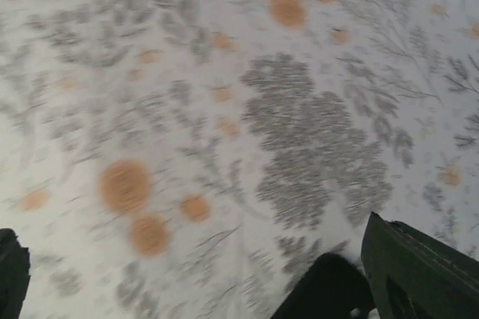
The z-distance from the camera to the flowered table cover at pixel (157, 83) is 30.4 cm.
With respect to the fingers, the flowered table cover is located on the left.
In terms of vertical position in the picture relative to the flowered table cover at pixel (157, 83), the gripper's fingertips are further down.
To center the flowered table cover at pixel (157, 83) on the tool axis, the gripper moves 3.9 cm to the left and 3.5 cm down.
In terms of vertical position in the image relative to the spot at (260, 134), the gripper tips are further down.
